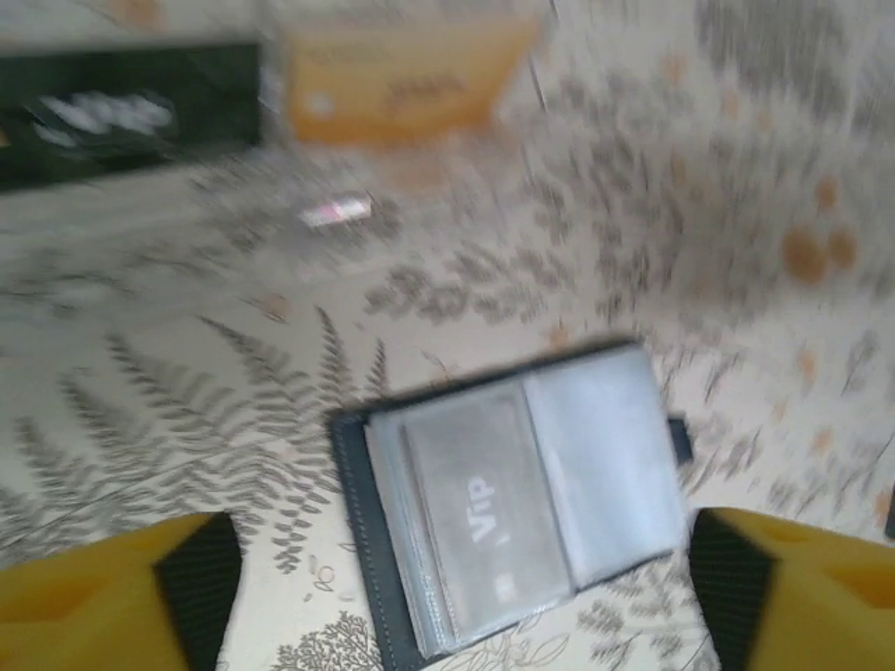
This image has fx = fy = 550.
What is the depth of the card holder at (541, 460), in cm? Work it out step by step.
Actual size ≈ 10.0 cm
Edges: (491, 375), (549, 606)
Apparent size = √((549 - 491)² + (606 - 375)²) = 238 px
Depth = focal length · actual size / apparent size = 550 · 10.0 / 238 = 23.1 cm
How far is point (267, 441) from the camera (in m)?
0.204
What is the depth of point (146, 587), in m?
0.069
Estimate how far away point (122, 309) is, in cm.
19.1
